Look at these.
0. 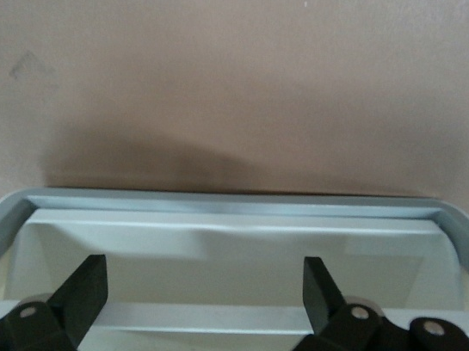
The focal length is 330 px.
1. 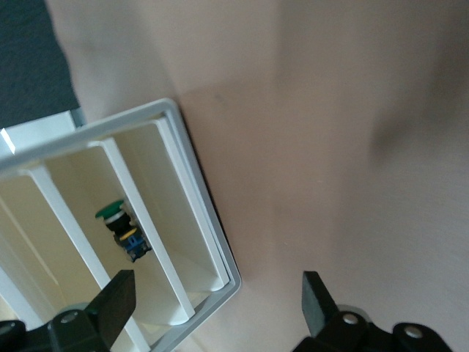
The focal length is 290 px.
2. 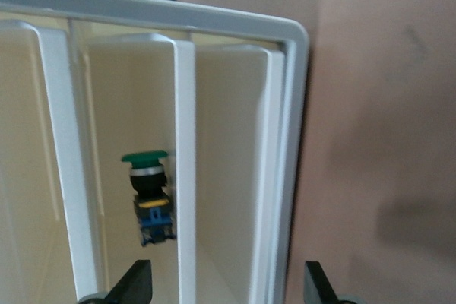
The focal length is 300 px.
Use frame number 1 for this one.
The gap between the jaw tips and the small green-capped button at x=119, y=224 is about 25 centimetres.
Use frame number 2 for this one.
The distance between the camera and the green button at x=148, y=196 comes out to 26 centimetres.
